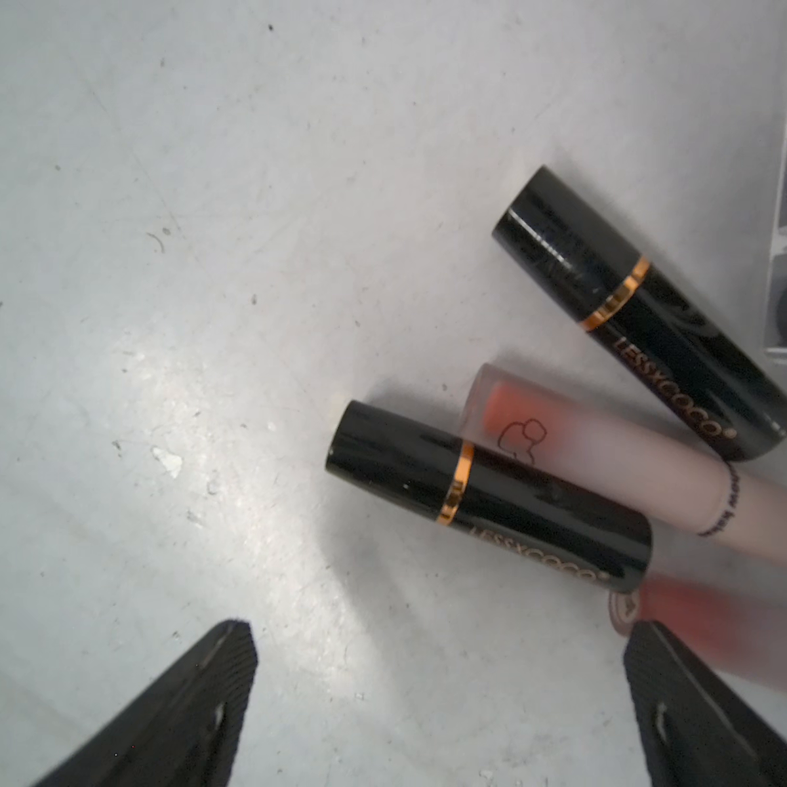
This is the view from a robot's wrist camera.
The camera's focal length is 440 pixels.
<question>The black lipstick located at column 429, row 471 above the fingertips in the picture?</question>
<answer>yes</answer>
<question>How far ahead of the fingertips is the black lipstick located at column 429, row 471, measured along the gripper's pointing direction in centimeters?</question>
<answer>2.1</answer>
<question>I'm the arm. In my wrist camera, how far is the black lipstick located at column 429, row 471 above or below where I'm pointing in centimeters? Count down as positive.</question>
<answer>-2.8</answer>
